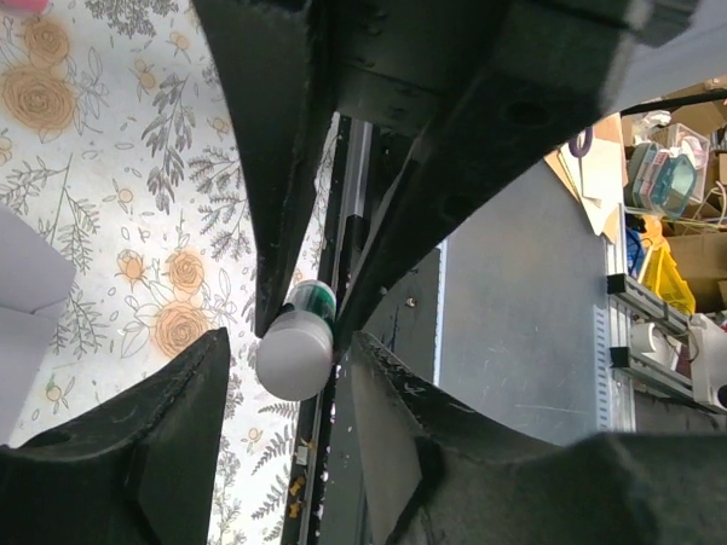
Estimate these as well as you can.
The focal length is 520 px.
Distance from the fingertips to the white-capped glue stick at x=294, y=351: 0.015 metres.
